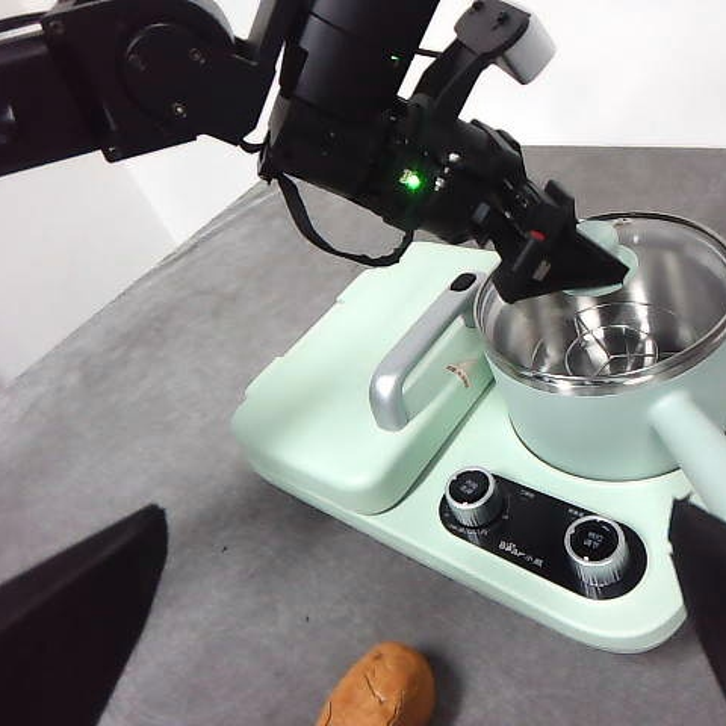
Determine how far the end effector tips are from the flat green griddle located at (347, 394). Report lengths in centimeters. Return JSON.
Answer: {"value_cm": 39.0}
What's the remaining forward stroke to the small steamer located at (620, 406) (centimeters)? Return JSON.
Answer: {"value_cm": 23.3}
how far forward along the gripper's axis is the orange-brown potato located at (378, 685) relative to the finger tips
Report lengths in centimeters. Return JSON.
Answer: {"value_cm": 18.9}
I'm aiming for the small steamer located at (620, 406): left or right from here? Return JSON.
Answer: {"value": "right"}
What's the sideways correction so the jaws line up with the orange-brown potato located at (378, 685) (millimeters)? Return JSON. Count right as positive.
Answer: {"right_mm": -22}
